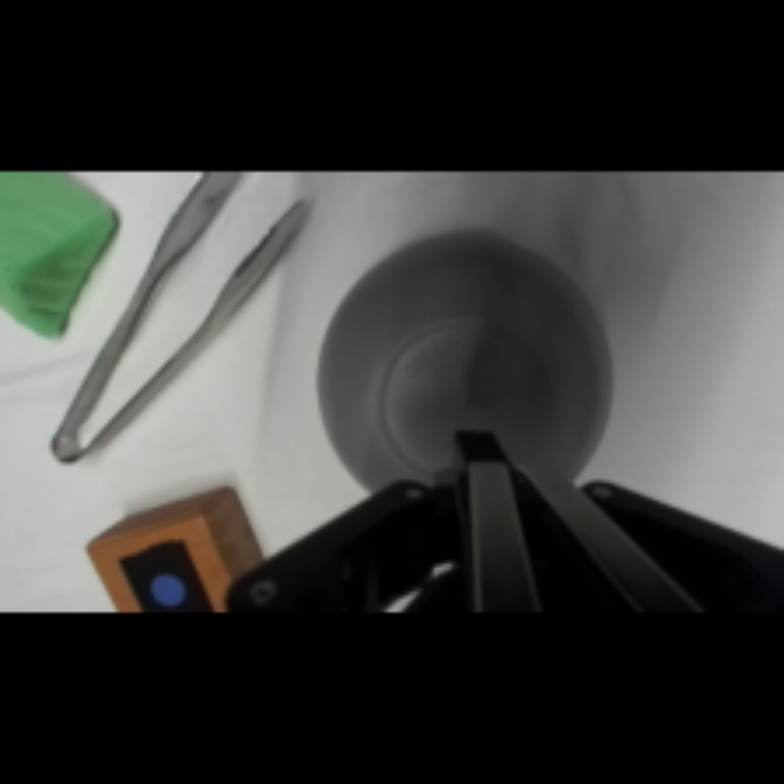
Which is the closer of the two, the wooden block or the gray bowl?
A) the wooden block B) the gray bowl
B
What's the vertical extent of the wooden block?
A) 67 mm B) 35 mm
B
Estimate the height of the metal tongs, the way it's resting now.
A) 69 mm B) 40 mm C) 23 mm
C
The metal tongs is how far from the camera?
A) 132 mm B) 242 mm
B
